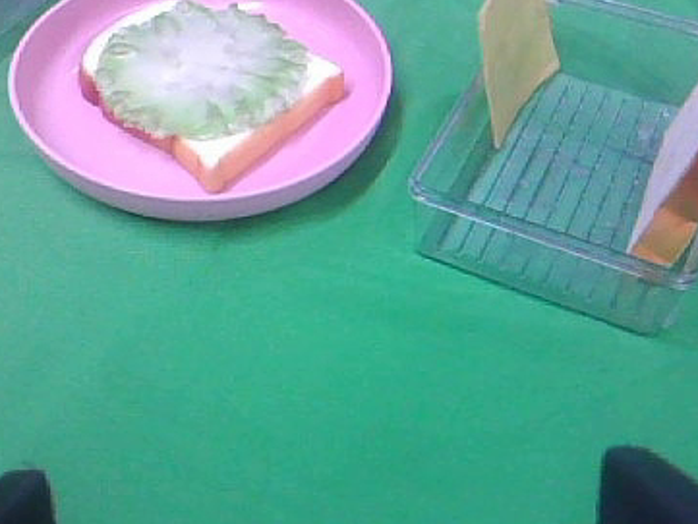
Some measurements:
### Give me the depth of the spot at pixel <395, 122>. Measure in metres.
I'd say 0.545 m.

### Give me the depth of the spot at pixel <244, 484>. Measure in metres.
I'd say 0.391 m.

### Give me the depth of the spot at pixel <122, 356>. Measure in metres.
I'd say 0.431 m.

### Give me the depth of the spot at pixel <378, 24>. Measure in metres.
I'd say 0.607 m.

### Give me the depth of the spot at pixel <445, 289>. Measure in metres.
I'd say 0.465 m.

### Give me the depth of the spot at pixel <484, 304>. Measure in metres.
I'd say 0.460 m.

